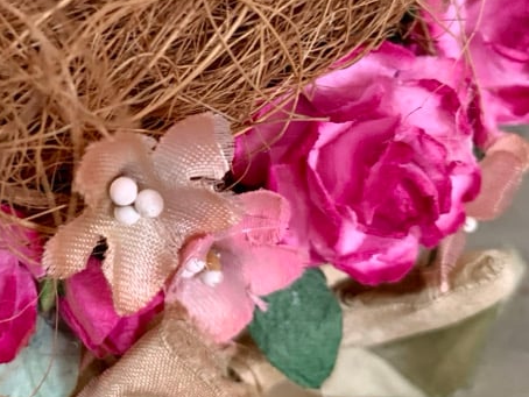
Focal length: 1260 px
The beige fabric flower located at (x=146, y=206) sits 5.0 inches from the camera.
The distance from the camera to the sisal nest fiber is 4.9 inches.
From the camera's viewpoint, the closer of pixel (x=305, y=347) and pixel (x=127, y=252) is pixel (x=127, y=252).
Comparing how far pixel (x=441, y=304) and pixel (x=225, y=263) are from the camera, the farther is pixel (x=441, y=304).
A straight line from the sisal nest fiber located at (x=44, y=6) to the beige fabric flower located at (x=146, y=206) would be 0.9 inches long.
